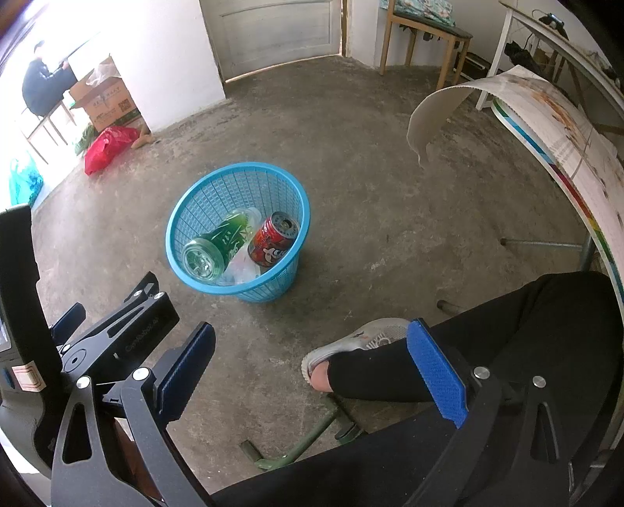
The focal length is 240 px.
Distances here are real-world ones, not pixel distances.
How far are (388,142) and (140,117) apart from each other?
1273 millimetres

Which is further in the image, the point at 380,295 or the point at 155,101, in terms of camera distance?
the point at 155,101

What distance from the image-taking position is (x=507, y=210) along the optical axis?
0.616m

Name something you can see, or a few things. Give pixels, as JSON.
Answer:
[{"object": "curled printed sheet", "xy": [526, 117]}]

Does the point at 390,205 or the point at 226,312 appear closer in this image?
the point at 226,312

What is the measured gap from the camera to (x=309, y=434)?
0.333 meters

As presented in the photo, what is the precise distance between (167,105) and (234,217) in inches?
33.92

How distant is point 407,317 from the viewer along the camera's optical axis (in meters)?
0.498

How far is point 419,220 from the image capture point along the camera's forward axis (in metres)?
0.601

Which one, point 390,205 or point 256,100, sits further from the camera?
point 256,100

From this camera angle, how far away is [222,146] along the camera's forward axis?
0.754 m

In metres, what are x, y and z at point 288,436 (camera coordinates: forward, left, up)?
(0.399, 0.042, -0.372)

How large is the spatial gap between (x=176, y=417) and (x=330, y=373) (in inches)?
13.68

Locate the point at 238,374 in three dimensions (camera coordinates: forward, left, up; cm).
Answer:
(45.7, 15.1, -25.0)

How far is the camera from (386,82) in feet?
3.151

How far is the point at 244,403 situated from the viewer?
0.431 m

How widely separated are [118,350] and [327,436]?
47.0 cm

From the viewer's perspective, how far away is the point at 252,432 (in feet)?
1.321
